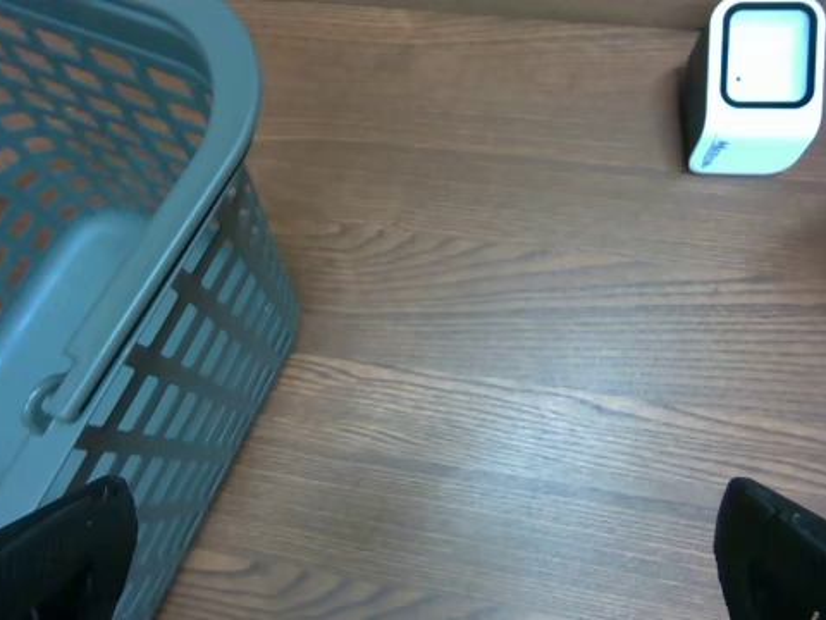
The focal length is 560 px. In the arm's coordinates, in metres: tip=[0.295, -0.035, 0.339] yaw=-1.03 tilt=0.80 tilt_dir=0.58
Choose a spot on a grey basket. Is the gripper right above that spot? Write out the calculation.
Grey basket: pixel (61, 155)
Going straight down, the gripper lands at: (430, 509)
Error right in the image ~ -0.279 m
Error up in the image ~ 0.248 m
Image right, in the arm's axes = (cos(yaw), sin(yaw)) = (cos(-1.03), sin(-1.03)) = (0.515, -0.857)
Image up, in the arm's axes = (-sin(yaw), cos(yaw)) = (0.857, 0.515)
Move = error right * image right + error up * image up = -0.279 * (0.515, -0.857) + 0.248 * (0.857, 0.515) = (0.069, 0.367) m
Target = tip + move = (0.295, -0.035) + (0.069, 0.367) = (0.364, 0.332) m
Length of the move = sqrt(0.069**2 + 0.367**2) = 0.373 m
Lined up (within 0.02 m)? 0.373 >= 0.02, so no
